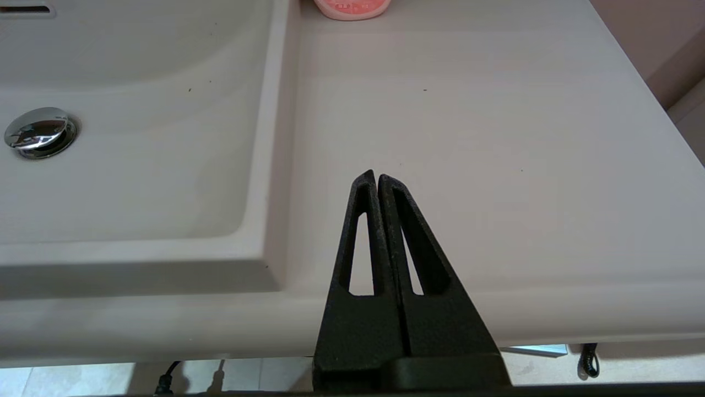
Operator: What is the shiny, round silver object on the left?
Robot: It is a metal sink drain stopper.
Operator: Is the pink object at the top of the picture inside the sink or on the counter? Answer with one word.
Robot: Counter
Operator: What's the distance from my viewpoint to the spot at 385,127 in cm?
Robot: 33.0
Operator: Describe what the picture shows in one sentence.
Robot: A black two-fingered gripper reaches over a white bathroom counter with a sink on the left and part of a pink object at the top edge.
